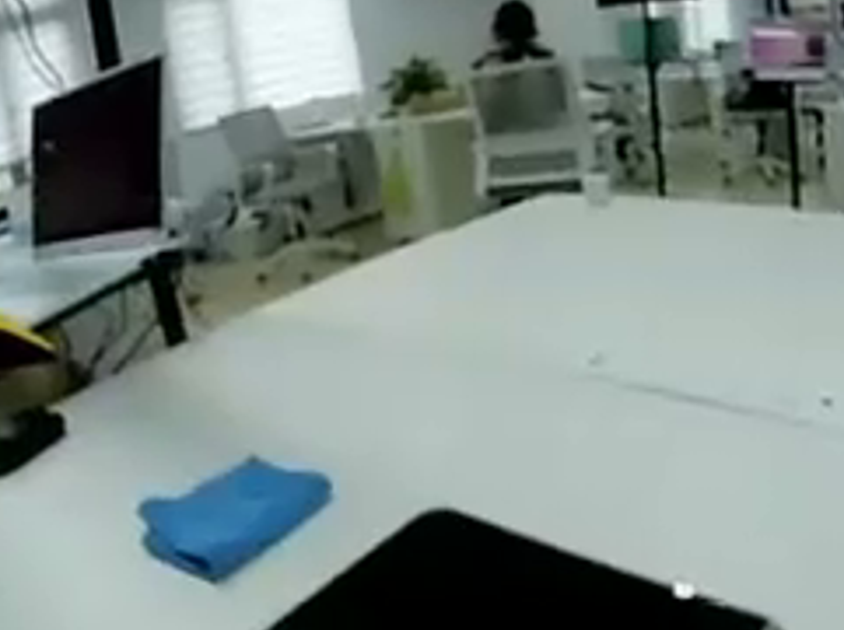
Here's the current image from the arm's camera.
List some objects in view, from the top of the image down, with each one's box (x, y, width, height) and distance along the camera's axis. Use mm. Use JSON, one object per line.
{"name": "green potted plant", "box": [385, 56, 70, 60], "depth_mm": 4165}
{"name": "black computer monitor", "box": [32, 60, 133, 188], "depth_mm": 835}
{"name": "gray office chair", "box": [658, 63, 63, 67], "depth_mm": 4642}
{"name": "gray office chair", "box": [221, 108, 129, 134], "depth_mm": 4185}
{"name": "blue cloth", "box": [140, 458, 193, 123], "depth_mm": 426}

